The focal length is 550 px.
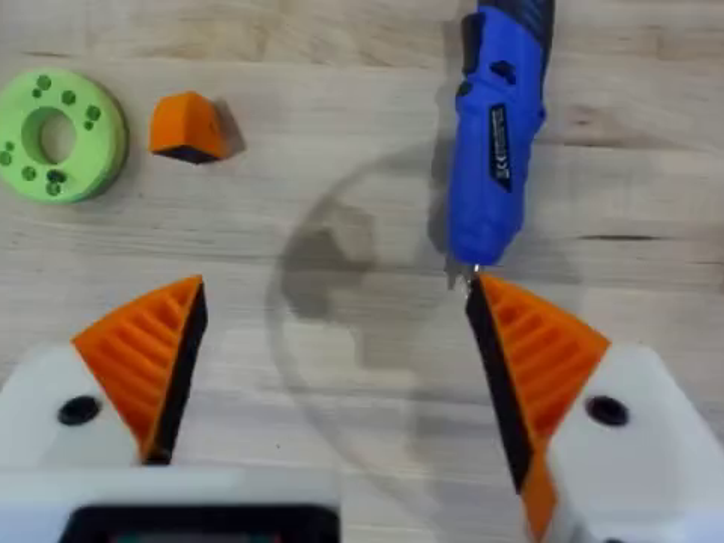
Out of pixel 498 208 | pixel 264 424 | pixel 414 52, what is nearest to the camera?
pixel 498 208

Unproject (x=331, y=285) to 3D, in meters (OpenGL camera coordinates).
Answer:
(-0.022, -0.010, -0.382)

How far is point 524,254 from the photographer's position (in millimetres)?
377

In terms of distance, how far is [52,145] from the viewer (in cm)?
37.1

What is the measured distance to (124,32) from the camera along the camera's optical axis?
363mm

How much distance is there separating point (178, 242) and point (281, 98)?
122mm

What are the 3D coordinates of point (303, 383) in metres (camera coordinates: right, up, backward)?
(-0.041, -0.080, -0.390)

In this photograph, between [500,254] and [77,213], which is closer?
[500,254]

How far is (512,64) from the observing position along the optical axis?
1.067 ft

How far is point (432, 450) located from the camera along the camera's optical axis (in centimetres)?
39.4

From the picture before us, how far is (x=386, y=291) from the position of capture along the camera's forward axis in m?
0.382

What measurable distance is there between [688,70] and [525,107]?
0.121 meters

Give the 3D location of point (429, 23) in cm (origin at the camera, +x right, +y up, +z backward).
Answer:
(4.3, 16.2, -36.1)

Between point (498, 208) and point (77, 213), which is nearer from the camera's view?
point (498, 208)

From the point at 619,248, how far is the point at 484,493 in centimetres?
19.3

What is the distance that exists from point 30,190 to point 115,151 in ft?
0.207

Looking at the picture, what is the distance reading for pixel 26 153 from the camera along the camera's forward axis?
1.157ft

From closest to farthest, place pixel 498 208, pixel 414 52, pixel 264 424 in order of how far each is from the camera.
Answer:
pixel 498 208 → pixel 414 52 → pixel 264 424

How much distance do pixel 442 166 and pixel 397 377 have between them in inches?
5.84

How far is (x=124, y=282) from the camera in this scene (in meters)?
0.383

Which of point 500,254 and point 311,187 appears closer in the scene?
point 500,254

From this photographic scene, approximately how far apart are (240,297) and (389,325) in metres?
0.106

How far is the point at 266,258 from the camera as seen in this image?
1.246 feet
